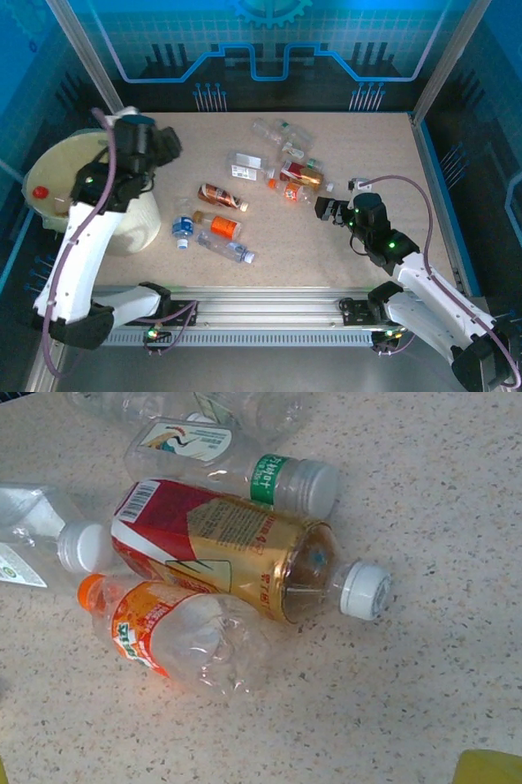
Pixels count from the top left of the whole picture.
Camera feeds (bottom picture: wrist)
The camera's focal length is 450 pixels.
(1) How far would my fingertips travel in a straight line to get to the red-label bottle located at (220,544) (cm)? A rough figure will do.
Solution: 18
